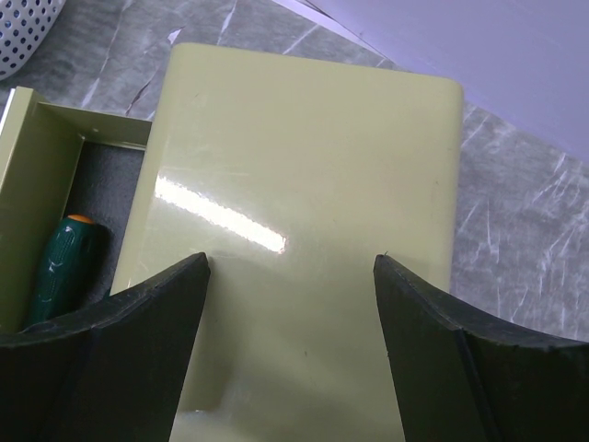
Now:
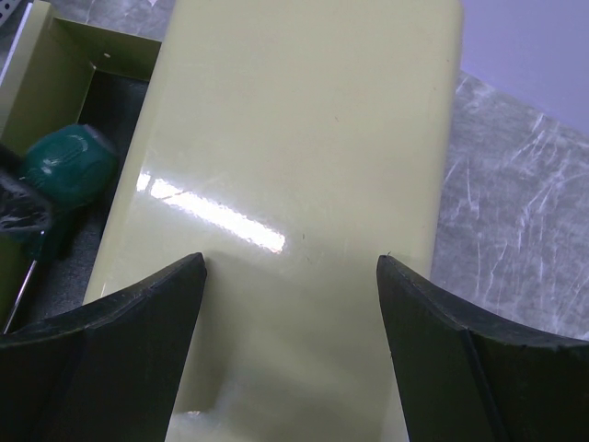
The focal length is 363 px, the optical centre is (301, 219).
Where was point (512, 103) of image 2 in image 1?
[533, 143]
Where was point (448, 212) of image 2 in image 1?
[467, 255]
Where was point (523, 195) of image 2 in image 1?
[544, 238]
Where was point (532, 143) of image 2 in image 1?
[554, 184]
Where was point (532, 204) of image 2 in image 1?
[554, 248]
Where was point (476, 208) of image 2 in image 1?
[496, 252]
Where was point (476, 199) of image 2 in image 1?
[496, 242]
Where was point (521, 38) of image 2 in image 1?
[543, 75]
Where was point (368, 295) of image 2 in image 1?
moved
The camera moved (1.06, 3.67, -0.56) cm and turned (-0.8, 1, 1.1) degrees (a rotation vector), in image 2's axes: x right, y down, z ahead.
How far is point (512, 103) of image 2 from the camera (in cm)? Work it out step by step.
In image 1: (533, 143)
Lens distortion: small
With the camera's turn undone = (533, 143) rotated by (0.8, -1, -1.1) degrees = (523, 134)
Shift in y = 134 - 103 = 31 px
Pixels from centre = 134 - 219 = -85 px
Depth = (focal length · move down - pixels from centre · move ahead) / shift = (363 · 3.67 - (-85) · (-0.56)) / 31 = (1332.21 - 47.6) / 31 = 1284.61 / 31 = 41.4 cm
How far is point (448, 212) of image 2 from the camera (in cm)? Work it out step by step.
In image 1: (467, 255)
Lens distortion: small
With the camera's turn undone = (467, 255) rotated by (0.8, -1, -1.1) degrees = (460, 247)
Shift in y = 247 - 212 = 35 px
Pixels from centre = 247 - 219 = 28 px
Depth = (focal length · move down - pixels from centre · move ahead) / shift = (363 · 3.67 - 28 · (-0.56)) / 35 = (1332.21 - (-15.68)) / 35 = 1347.89 / 35 = 38.5 cm
